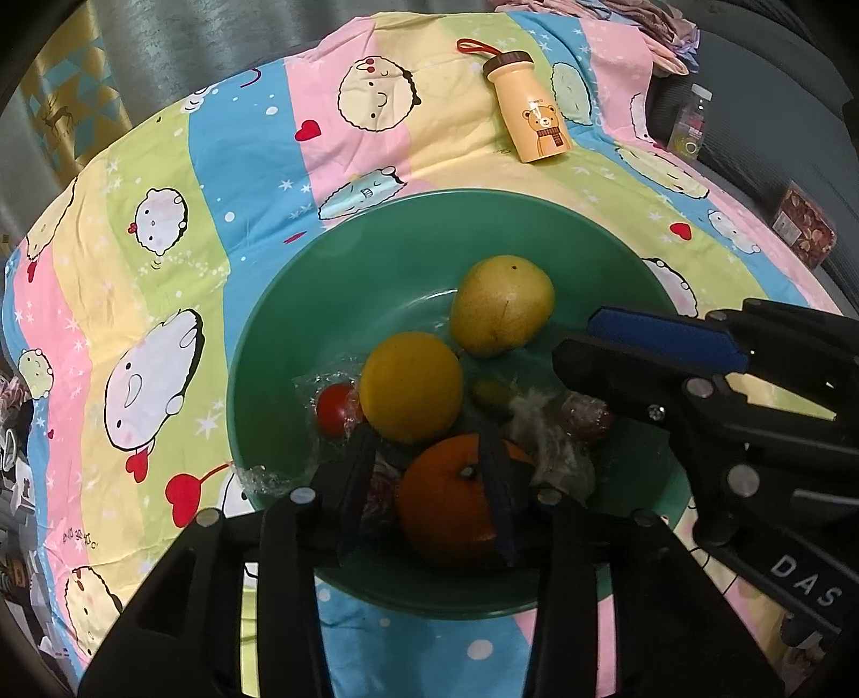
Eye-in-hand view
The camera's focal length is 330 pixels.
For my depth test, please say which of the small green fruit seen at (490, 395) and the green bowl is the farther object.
green bowl

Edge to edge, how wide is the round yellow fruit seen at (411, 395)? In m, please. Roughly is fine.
0.05

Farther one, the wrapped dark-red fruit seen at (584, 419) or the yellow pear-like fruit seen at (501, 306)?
yellow pear-like fruit

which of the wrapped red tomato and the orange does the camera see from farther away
wrapped red tomato

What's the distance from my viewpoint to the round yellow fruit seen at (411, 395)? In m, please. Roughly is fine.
0.15

